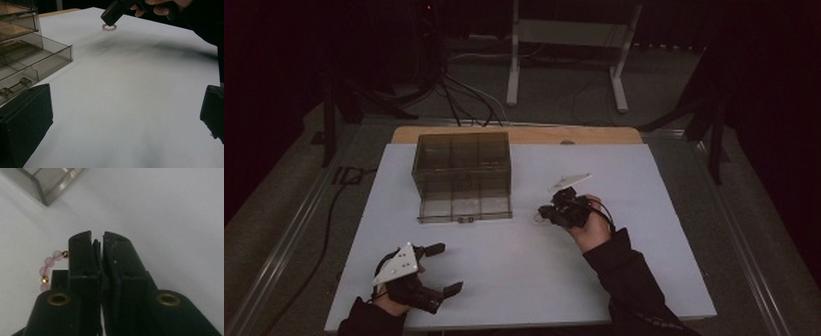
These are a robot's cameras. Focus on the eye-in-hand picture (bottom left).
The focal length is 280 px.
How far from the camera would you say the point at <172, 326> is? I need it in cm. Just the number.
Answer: 6.4
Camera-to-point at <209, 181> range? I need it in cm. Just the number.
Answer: 19.9
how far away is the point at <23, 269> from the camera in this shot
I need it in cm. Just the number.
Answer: 16.7
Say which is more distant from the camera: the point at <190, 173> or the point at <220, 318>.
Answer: point at <190, 173>
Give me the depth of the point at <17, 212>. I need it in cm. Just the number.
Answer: 18.2
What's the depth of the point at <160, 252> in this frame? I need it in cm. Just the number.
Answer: 17.7
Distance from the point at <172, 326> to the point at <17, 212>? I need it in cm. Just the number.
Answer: 14.8
